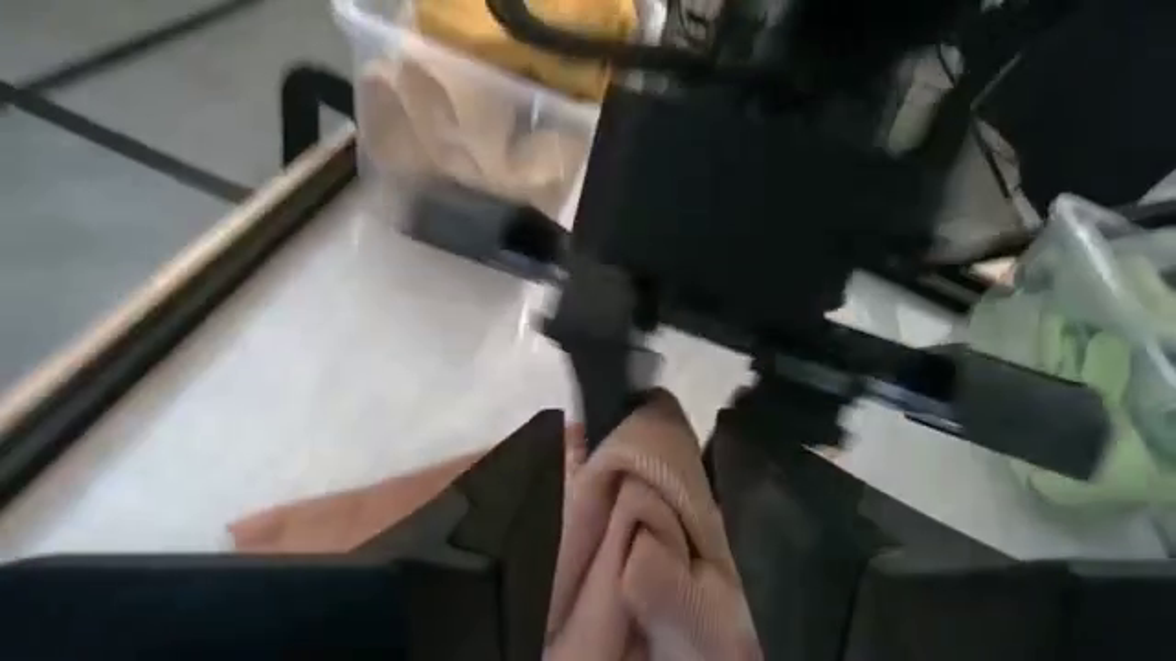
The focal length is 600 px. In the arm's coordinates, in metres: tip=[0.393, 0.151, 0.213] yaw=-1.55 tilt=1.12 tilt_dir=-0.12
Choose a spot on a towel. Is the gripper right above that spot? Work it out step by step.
Towel: pixel (634, 481)
Where the gripper would land: below the image
Gap right in the image ≈ 0.012 m
Gap up in the image ≈ 0.016 m
Image right, in the arm's axes = (cos(yaw), sin(yaw)) = (cos(-1.55), sin(-1.55)) = (0.021, -1.000)
Image up, in the arm's axes = (-sin(yaw), cos(yaw)) = (1.000, 0.021)
Move = gap right * image right + gap up * image up = 0.012 * (0.021, -1.000) + 0.016 * (1.000, 0.021) = (0.016, -0.012) m
Goal = tip + move = (0.393, 0.151) + (0.016, -0.012) = (0.409, 0.139) m
Distance to move = sqrt(0.016^2 + (-0.012)^2) = 0.02000 m
Lined up (within 0.02 m)? 0.02000 >= 0.02, so no
